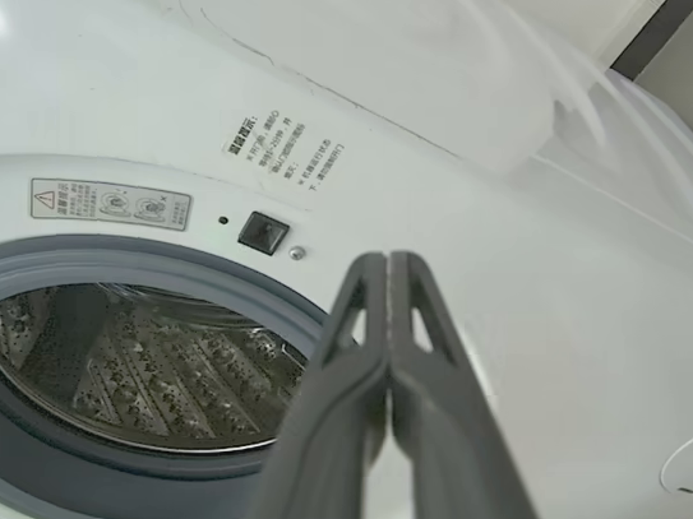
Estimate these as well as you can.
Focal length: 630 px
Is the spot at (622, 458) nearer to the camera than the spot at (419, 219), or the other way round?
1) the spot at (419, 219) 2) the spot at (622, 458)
1)
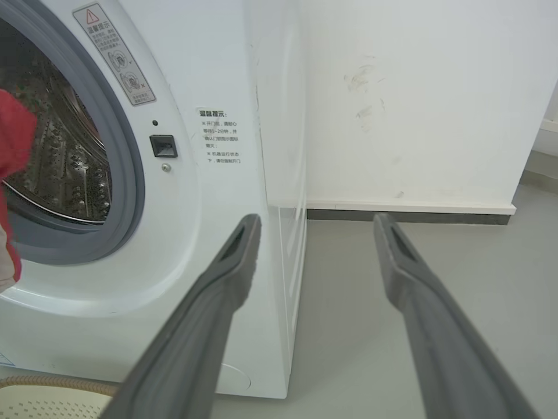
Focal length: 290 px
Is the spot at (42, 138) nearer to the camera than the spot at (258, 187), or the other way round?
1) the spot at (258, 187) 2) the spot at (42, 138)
1)
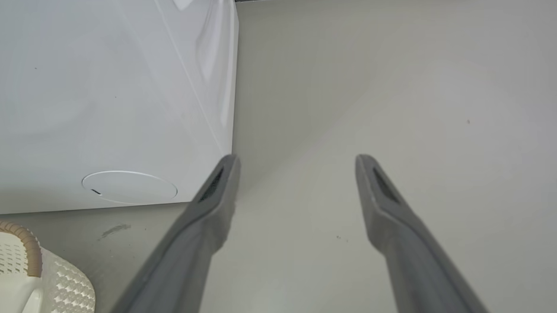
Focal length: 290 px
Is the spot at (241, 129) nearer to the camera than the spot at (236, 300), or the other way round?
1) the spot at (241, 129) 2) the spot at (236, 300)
2)
